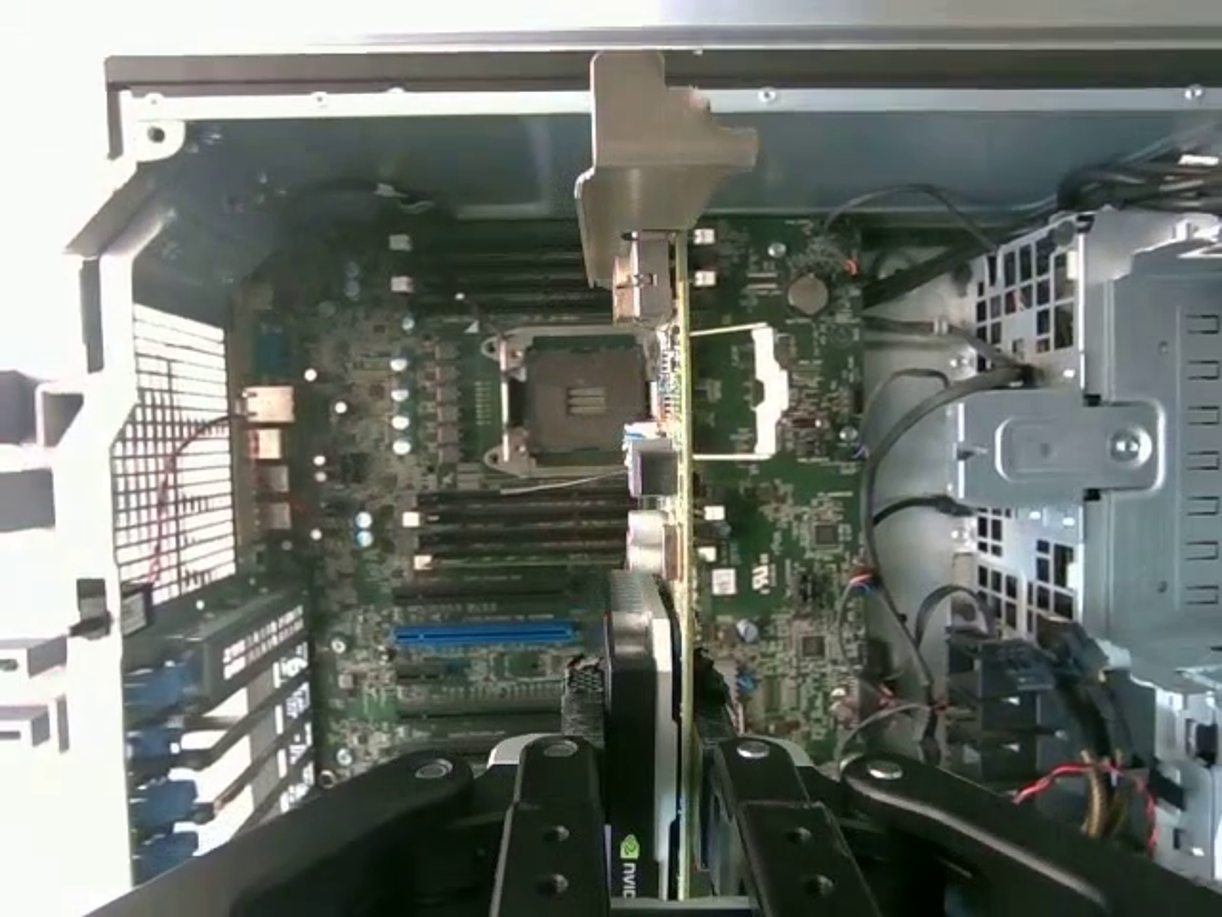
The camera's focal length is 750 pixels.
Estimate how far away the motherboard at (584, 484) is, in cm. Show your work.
Real span ≈ 30.0 cm
Opposite edges: (257, 500), (856, 471)
Span in pixels = √((856 − 257)² + (500 − 471)²) = 600 px
Depth = focal length × real span / span in pixels = 750 × 30.0 / 600 = 37.5 cm
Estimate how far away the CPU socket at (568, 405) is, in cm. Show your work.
Real span ≈ 7.4 cm
Opposite edges: (567, 327), (570, 474)
Span in pixels = √((570 − 567)² + (474 − 327)²) = 147 px
Depth = focal length × real span / span in pixels = 750 × 7.4 / 147 = 37.8 cm
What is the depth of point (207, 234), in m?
0.279
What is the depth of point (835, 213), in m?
0.361
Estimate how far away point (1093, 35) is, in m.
0.238
